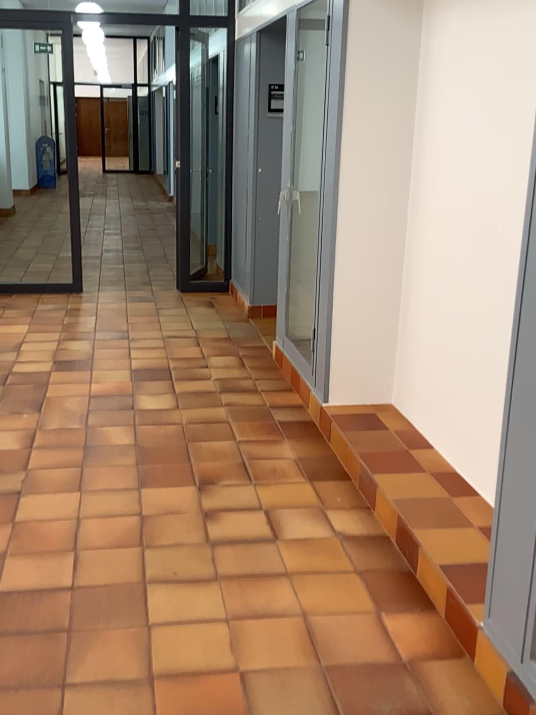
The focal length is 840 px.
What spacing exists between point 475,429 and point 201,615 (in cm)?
133

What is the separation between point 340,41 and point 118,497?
2.43 m

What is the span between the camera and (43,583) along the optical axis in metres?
2.84

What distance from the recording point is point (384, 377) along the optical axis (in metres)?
4.47

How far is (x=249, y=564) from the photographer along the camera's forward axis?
303 centimetres

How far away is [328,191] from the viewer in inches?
171

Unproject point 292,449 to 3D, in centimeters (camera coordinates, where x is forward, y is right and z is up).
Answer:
(408, 12, -44)

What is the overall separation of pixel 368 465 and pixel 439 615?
1.09 m

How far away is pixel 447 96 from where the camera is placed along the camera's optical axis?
3.67 metres

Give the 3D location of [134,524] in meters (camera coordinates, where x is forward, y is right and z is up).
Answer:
(3.28, -0.52, -0.65)

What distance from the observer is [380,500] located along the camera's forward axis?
11.2 feet

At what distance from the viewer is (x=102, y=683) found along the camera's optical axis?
237cm

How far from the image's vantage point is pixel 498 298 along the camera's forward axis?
10.3 feet

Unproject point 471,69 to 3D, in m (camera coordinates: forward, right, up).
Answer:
(3.40, 0.82, 1.16)

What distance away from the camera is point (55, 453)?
3.91 m

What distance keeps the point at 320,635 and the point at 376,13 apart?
281cm

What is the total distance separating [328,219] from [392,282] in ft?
1.51
